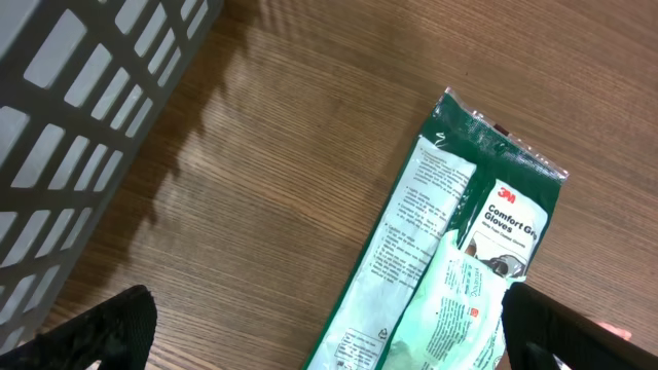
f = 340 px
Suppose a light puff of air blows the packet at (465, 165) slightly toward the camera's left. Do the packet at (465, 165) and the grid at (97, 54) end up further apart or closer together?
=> closer together
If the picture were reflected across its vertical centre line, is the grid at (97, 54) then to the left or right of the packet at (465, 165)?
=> right
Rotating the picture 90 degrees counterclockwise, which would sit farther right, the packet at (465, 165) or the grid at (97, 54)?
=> the packet
